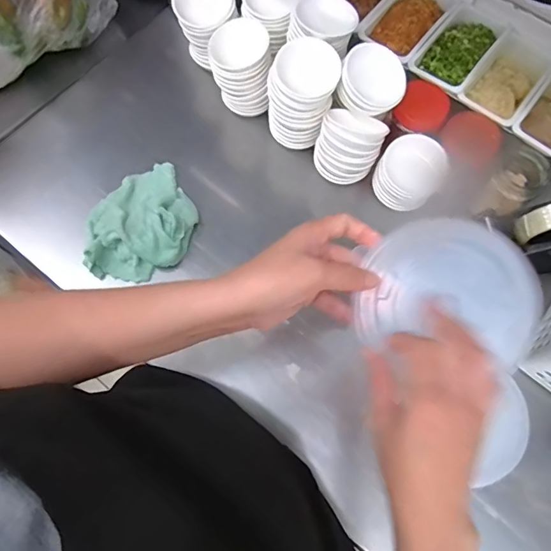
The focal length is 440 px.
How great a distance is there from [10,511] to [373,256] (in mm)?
275

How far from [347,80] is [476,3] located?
236 mm

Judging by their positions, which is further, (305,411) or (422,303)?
(305,411)

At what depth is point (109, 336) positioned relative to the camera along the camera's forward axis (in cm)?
30.9

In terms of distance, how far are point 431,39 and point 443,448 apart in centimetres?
50.8

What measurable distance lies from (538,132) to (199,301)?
519 mm

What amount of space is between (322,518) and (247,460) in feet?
0.230

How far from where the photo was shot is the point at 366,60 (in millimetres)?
498

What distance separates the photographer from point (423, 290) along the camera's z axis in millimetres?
340

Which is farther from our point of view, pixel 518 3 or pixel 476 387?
pixel 518 3

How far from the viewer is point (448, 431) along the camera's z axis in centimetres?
27.7

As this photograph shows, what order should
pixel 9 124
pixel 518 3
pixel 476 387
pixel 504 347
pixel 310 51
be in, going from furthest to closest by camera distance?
pixel 9 124 > pixel 518 3 > pixel 310 51 > pixel 504 347 > pixel 476 387

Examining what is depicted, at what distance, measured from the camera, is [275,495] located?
341 millimetres

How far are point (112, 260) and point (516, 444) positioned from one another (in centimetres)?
47.7

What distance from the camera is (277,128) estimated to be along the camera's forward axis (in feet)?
1.873

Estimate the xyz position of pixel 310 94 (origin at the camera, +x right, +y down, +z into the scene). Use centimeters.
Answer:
(4.0, -20.4, 50.1)

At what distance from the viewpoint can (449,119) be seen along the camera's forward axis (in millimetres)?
535

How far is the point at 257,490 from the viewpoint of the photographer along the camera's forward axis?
0.343 meters

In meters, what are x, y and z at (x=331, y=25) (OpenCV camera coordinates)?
(0.065, -0.288, 0.513)

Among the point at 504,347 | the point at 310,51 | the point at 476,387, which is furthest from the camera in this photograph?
the point at 310,51

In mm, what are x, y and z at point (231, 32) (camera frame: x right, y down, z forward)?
(-52, -290, 529)

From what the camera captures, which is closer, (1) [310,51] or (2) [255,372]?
(1) [310,51]

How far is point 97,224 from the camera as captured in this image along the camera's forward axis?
0.527m
